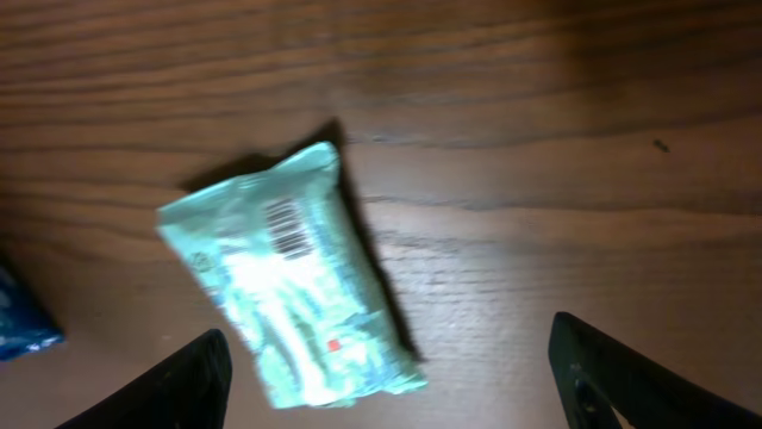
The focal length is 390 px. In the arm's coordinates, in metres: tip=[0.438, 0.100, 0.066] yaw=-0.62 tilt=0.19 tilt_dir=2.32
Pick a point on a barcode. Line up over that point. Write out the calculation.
Barcode: pixel (289, 242)
Going straight down, the gripper lands at: (411, 227)
Offset right in the picture ~ -0.044 m
Offset up in the picture ~ 0.002 m
Picture right, in the arm's axes = (cos(yaw), sin(yaw)) = (cos(-0.62), sin(-0.62)) = (0.814, -0.581)
Picture up, in the arm's axes = (-sin(yaw), cos(yaw)) = (0.581, 0.814)
Move = offset right * picture right + offset up * picture up = -0.044 * (0.814, -0.581) + 0.002 * (0.581, 0.814) = (-0.035, 0.027) m
Target = tip + move = (0.438, 0.100) + (-0.035, 0.027) = (0.403, 0.127) m
Length of the move = sqrt((-0.035)**2 + 0.027**2) = 0.044 m
Already lined up (within 0.02 m)? 0.044 >= 0.02, so no
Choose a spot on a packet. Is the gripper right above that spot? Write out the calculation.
Packet: pixel (257, 231)
Going straight down, the gripper lands at: (411, 227)
Offset right in the picture ~ -0.056 m
Offset up in the picture ~ 0.005 m
Picture right, in the arm's axes = (cos(yaw), sin(yaw)) = (cos(-0.62), sin(-0.62)) = (0.814, -0.581)
Picture up, in the arm's axes = (-sin(yaw), cos(yaw)) = (0.581, 0.814)
Move = offset right * picture right + offset up * picture up = -0.056 * (0.814, -0.581) + 0.005 * (0.581, 0.814) = (-0.043, 0.037) m
Target = tip + move = (0.438, 0.100) + (-0.043, 0.037) = (0.395, 0.137) m
Length of the move = sqrt((-0.043)**2 + 0.037**2) = 0.057 m
Lined up (within 0.02 m)? 0.057 >= 0.02, so no
